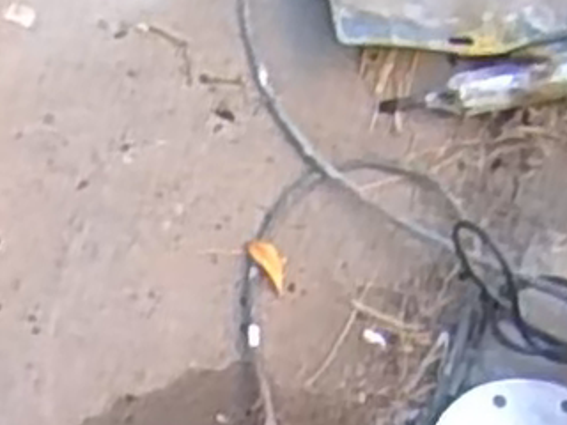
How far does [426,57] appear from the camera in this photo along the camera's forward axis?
3.292ft

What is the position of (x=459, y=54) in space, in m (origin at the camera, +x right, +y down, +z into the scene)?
(0.137, -0.123, 0.999)

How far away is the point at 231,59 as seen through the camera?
0.98m

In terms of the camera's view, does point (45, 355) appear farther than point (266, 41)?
No

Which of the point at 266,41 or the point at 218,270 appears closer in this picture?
the point at 218,270

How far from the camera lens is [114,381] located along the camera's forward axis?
0.85m

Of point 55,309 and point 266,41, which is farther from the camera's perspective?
point 266,41

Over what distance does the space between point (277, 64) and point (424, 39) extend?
0.11m

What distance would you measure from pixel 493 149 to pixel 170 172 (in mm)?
247

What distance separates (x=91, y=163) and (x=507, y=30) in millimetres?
342

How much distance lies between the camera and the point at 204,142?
0.95 meters

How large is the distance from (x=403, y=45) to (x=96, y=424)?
1.214 feet

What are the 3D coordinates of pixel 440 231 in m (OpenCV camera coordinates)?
(0.116, 0.014, 0.943)

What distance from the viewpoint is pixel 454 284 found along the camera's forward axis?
36.39 inches

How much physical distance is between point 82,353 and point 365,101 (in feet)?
0.98

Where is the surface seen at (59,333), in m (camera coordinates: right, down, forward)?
(-0.154, 0.083, 0.861)

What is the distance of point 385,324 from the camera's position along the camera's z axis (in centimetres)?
90.1

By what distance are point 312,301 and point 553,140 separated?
0.723 ft

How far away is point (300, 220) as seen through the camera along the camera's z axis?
36.60 inches

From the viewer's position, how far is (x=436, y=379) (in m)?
0.87

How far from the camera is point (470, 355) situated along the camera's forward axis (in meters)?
0.88
